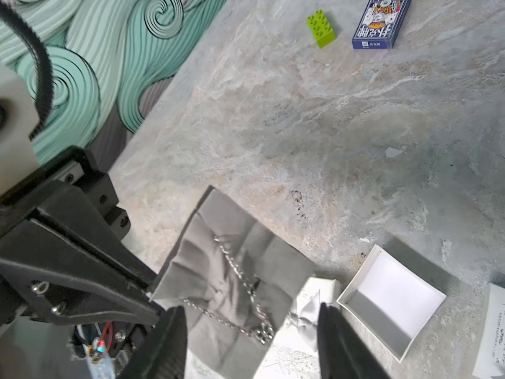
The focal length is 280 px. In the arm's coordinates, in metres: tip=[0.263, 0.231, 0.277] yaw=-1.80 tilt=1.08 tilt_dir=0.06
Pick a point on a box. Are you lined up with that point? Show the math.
Box: at (387, 296)
Where the gripper would land if lowered vertically: (369, 340)
Error right in the image ≈ 0.027 m
Error up in the image ≈ 0.039 m
Image right, in the arm's axes = (cos(yaw), sin(yaw)) = (cos(-1.80), sin(-1.80)) = (-0.227, -0.974)
Image up, in the arm's axes = (-sin(yaw), cos(yaw)) = (0.974, -0.227)
Move = error right · image right + error up · image up = 0.027 · (-0.227, -0.974) + 0.039 · (0.974, -0.227) = (0.032, -0.035) m
Goal = tip + move = (0.263, 0.231) + (0.032, -0.035) = (0.295, 0.196) m
Distance to move = √(0.032² + (-0.035)²) = 0.047 m
Lined up (within 0.02 m)? 0.047 ≥ 0.02, so no
